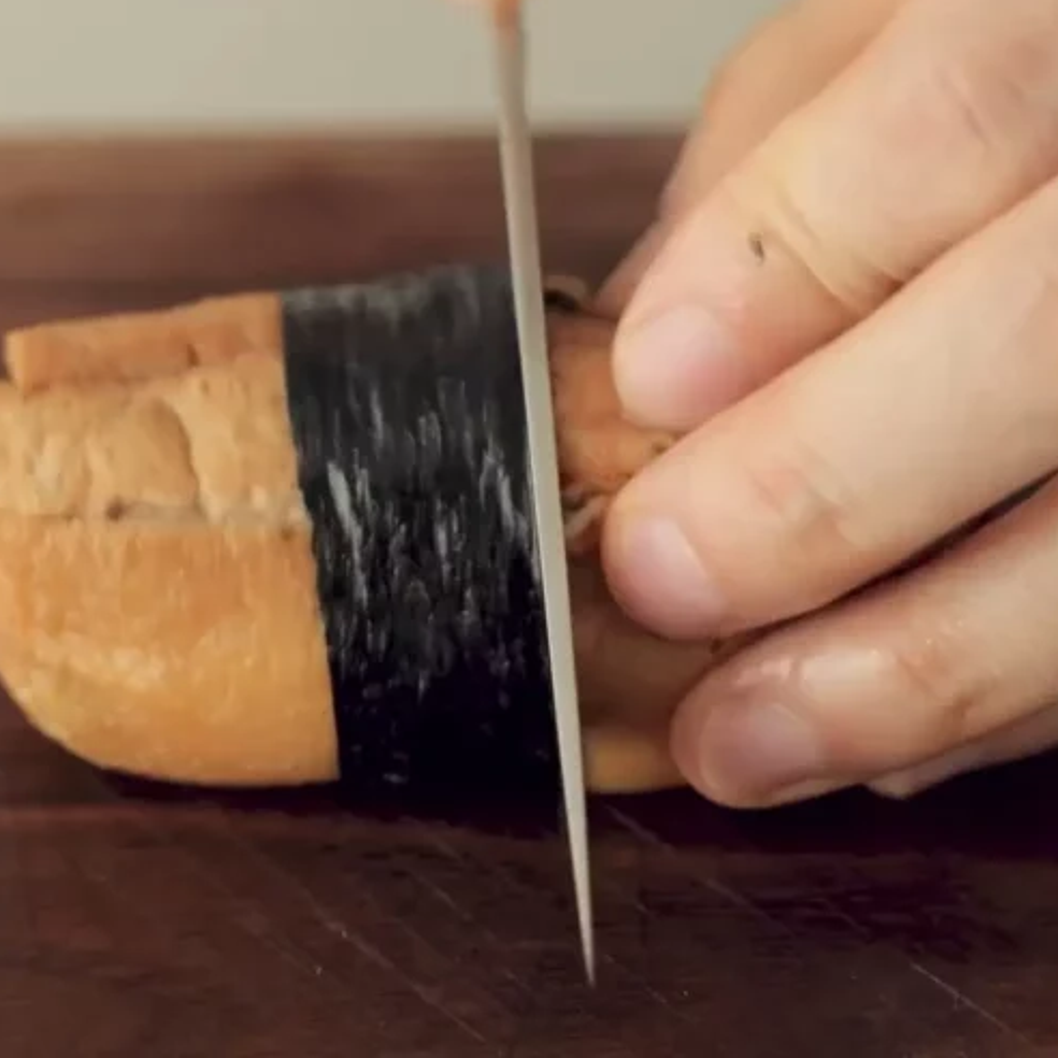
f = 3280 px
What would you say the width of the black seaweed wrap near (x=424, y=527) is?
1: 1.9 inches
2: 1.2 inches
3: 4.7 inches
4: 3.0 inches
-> 2
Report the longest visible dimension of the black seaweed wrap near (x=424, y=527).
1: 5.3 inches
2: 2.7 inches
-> 2
